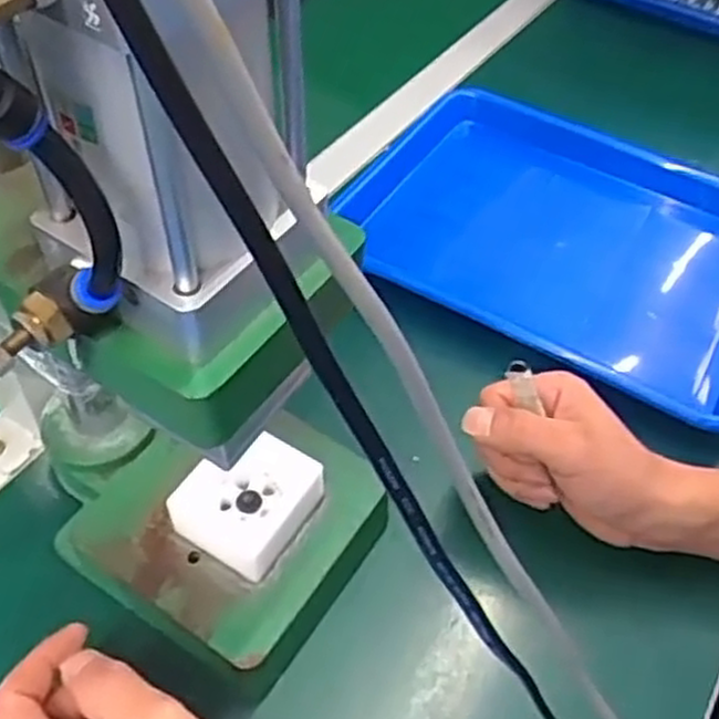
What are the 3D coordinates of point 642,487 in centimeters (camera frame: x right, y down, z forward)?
(14.9, 6.6, 43.7)

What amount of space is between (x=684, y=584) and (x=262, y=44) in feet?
1.30

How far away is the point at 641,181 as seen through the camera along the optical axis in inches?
27.37

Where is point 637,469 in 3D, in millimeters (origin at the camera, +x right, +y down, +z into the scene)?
(147, 57, 437)

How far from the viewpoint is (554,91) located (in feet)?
2.83

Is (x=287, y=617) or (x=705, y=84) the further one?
(x=705, y=84)

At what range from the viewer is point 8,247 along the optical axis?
1.002 ft

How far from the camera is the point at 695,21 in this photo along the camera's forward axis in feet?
2.92

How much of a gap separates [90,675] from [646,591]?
30.0 cm

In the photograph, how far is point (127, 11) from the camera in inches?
5.39

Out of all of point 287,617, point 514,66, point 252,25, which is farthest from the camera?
point 514,66

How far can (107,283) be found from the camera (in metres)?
0.25

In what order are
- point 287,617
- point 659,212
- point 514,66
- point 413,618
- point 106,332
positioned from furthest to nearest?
1. point 514,66
2. point 659,212
3. point 413,618
4. point 287,617
5. point 106,332

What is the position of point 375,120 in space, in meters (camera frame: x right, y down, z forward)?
(0.015, -0.220, 0.742)

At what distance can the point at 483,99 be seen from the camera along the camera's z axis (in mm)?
724

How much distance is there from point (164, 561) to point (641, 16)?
800 mm

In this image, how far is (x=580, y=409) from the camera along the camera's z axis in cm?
45.9

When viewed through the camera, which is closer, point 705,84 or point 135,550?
point 135,550

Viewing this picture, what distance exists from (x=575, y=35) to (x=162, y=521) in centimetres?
71.0

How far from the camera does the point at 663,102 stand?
0.88m

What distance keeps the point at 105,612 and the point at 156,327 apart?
25.5cm

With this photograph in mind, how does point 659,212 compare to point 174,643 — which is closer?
point 174,643

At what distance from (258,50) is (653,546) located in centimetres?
36.2
